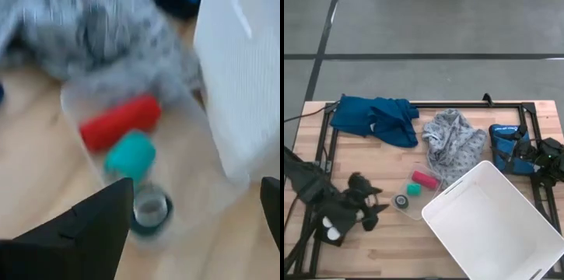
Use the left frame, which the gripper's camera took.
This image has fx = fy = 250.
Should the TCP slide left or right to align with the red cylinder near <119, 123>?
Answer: Left, judging by the image.
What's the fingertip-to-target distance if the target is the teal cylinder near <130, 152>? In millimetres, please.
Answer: It's 189mm.
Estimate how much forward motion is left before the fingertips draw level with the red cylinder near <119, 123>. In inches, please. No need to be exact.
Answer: Looks like 8in.
